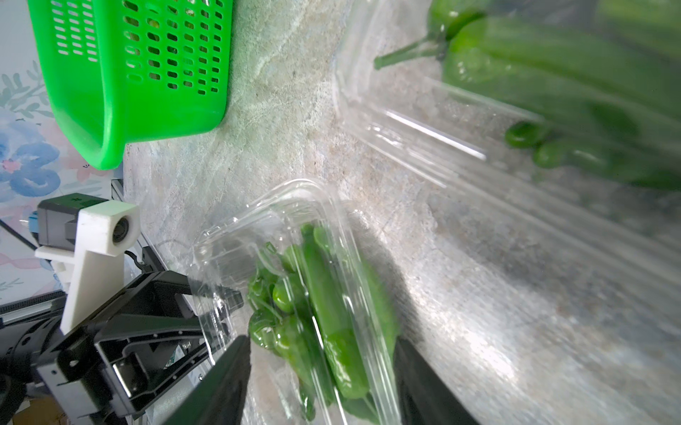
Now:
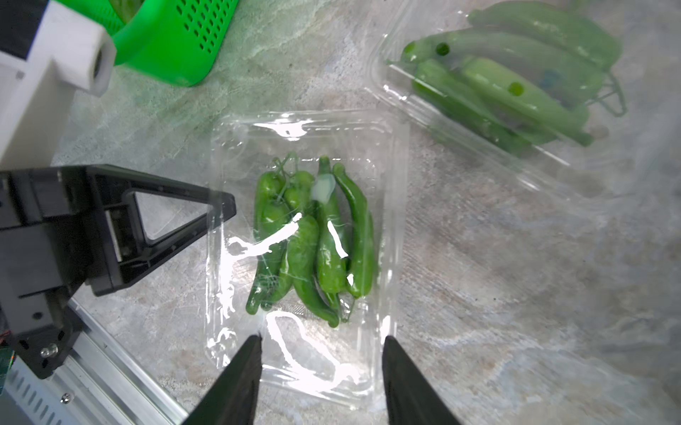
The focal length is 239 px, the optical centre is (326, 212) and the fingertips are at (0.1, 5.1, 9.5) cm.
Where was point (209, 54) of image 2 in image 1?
[217, 92]
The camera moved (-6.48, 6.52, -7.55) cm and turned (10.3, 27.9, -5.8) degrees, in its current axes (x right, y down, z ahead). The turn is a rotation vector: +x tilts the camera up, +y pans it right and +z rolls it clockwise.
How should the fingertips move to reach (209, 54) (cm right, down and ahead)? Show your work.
Same point in image 1: (217, 92)
Lens distortion: small
Without the rotation = (217, 92) rotated by (-10.3, -27.9, 5.8) degrees = (59, 84)
Disparity in x = 59 − 209 = -150 px
Pixels from centre = 59 − 326 = -267 px
Depth = (focal length × move right − pixels from centre × move ahead) / disparity = (239 × (-6.48) − (-267) × (-7.55)) / (-150) = (-1548.72 − 2015.85) / (-150) = -3564.57 / (-150) = 23.8 cm
Right of the camera ≈ -11.5 cm
Down from the camera ≈ -14.7 cm
Offset = (right, down, depth) − fingertips = (-11.5, -14.7, 23.8) − (0.1, 5.1, 9.5) = (-11.6, -19.8, 14.3) cm
Is that point where the fingertips would close? no
